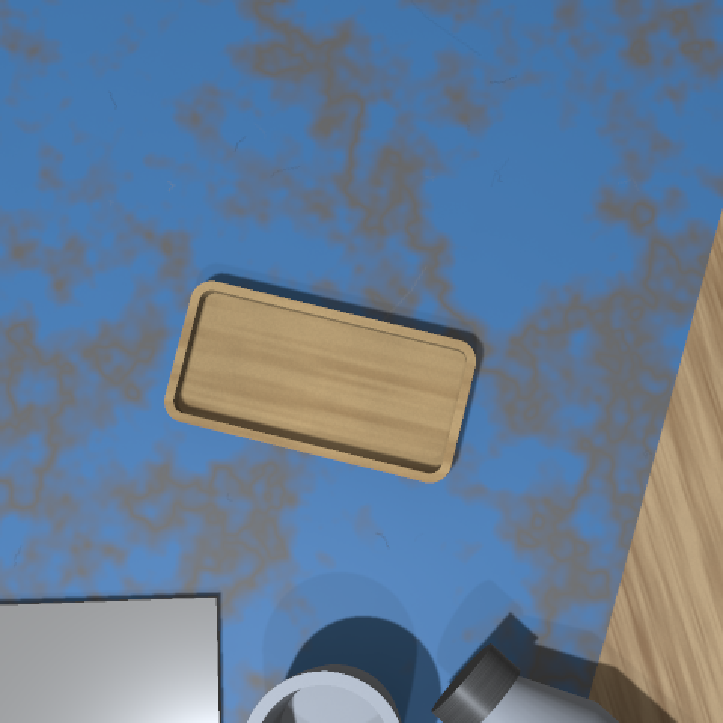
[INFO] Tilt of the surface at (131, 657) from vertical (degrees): 90
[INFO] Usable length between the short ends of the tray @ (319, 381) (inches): 3.8
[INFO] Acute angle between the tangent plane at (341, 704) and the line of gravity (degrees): 90
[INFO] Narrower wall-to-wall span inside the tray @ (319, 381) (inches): 1.8
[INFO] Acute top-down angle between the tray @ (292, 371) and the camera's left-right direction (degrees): 14
